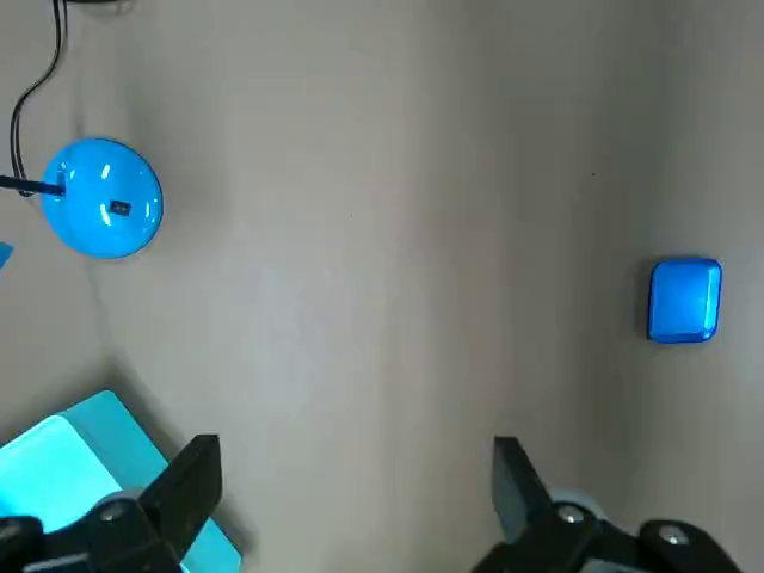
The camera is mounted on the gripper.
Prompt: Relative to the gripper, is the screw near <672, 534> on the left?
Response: No.

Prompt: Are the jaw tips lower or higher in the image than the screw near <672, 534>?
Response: Higher.

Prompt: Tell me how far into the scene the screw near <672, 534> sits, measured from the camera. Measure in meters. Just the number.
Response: 0.089

